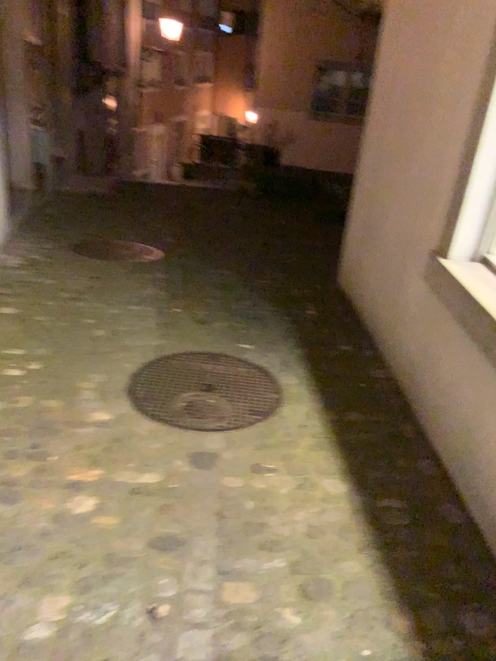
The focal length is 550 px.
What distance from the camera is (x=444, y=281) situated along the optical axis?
1.99 m

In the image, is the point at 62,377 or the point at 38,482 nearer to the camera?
the point at 38,482

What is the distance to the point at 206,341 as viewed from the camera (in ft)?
9.82

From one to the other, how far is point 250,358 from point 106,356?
28.7 inches

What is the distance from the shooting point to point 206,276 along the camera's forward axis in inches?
160

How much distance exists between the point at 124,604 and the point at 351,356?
1877 mm

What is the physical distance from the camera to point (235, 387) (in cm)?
256

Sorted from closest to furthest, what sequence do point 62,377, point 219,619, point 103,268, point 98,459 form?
point 219,619
point 98,459
point 62,377
point 103,268

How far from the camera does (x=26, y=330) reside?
2.83 meters

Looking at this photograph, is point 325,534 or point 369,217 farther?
point 369,217

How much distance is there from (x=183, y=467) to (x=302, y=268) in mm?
2867

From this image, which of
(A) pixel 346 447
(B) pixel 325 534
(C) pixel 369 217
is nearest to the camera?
(B) pixel 325 534

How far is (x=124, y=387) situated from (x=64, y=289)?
1285 millimetres

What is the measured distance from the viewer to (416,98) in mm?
2484

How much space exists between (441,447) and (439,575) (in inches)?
19.3

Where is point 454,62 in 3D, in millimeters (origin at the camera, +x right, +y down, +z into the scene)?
(789, -994, 2082)

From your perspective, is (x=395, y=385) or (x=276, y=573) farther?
(x=395, y=385)

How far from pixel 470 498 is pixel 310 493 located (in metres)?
0.52

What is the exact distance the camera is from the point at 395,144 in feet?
8.96

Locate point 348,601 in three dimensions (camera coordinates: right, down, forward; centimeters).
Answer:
(28, 76, 149)

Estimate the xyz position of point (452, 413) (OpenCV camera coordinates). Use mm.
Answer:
(710, 311, 1897)

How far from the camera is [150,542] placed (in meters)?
1.62

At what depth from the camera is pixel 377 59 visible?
3.17 metres
